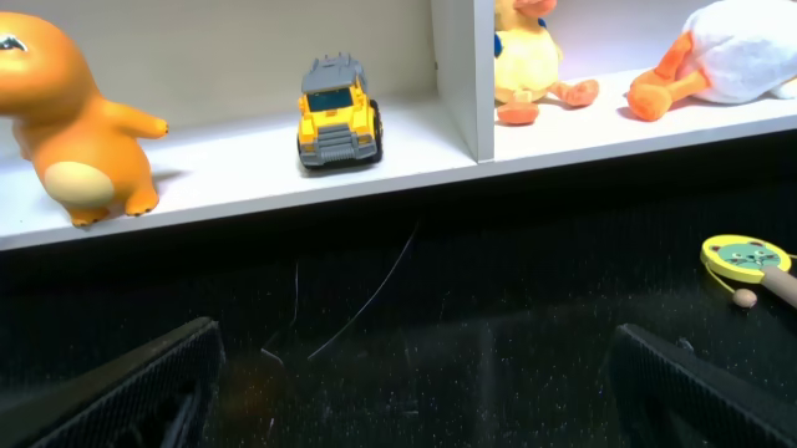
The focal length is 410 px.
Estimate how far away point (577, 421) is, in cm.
22.6
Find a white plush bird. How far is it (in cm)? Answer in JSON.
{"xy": [729, 62], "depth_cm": 28.6}
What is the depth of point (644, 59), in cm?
42.0
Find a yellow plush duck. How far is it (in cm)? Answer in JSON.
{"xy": [527, 50], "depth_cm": 34.0}
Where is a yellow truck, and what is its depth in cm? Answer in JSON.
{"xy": [341, 120], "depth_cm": 28.9}
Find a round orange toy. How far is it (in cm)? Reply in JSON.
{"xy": [79, 130], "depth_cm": 26.2}
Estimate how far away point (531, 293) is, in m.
0.314
